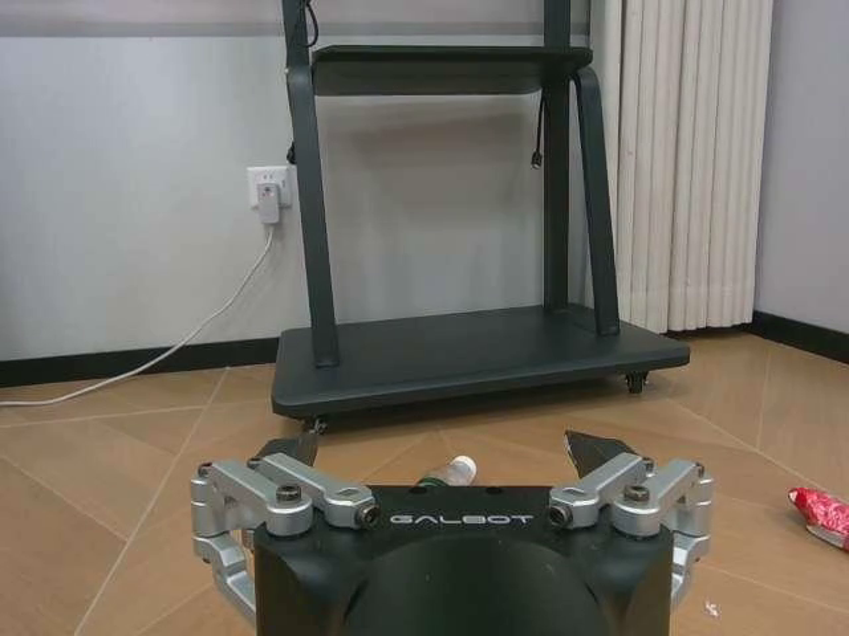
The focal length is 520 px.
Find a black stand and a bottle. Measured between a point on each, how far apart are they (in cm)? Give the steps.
Black stand: at (366, 365), depth ~ 87.3 cm
Bottle: at (458, 473), depth ~ 61.7 cm
Gap across the image ~ 17.2 cm
Depth gap = 87.3 - 61.7 = 25.6 cm
Distance = sqrt(gap across the image**2 + depth gap**2) = sqrt(17.2**2 + 25.6**2) = 30.8 cm
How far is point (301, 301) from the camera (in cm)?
118.1
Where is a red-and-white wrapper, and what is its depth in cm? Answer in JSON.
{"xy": [827, 513], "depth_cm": 53.3}
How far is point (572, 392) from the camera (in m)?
0.933
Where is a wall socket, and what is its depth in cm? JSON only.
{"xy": [260, 175], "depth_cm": 110.4}
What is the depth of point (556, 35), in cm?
103.6
